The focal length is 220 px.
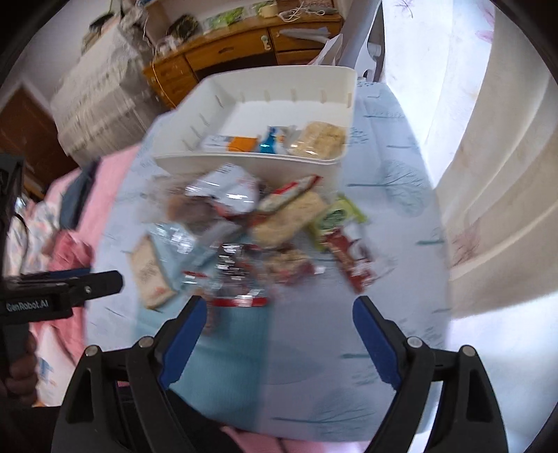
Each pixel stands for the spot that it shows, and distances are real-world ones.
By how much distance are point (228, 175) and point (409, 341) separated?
8.70 inches

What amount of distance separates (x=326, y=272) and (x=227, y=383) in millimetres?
191

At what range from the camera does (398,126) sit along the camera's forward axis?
307mm

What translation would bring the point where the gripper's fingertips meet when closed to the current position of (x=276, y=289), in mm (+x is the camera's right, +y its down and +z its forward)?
(-6, 24, 127)

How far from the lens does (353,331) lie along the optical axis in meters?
0.220

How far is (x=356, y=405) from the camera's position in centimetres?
18.4

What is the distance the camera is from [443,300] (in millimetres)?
203

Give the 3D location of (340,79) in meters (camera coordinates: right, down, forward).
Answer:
(0.109, -0.290, 0.293)

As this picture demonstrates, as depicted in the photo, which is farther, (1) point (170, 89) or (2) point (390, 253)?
(1) point (170, 89)

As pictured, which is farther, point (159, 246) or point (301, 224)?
point (159, 246)

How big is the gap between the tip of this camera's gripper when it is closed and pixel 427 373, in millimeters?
94

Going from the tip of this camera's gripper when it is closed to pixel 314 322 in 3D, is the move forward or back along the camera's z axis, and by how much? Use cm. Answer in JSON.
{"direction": "forward", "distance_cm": 10.4}

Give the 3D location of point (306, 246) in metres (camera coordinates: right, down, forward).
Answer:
(0.033, 0.008, 0.268)

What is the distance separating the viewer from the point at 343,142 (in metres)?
0.286

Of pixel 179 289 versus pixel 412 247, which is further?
pixel 179 289

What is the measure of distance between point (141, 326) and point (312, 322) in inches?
10.68

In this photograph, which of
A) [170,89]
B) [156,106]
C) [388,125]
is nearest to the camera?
[388,125]

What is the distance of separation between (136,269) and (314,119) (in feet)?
1.343

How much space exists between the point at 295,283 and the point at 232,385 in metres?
0.157

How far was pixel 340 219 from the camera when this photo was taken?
10.03 inches

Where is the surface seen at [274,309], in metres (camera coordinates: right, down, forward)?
(-0.006, 0.084, 0.248)

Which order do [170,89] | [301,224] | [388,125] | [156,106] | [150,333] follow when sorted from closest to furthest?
1. [301,224]
2. [150,333]
3. [388,125]
4. [170,89]
5. [156,106]

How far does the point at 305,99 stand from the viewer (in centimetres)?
36.4

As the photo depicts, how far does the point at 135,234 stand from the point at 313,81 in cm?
44.7

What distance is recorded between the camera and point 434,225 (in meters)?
0.238

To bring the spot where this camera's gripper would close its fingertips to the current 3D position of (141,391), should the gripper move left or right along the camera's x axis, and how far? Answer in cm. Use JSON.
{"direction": "left", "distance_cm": 4.4}

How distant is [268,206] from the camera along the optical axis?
0.212 metres
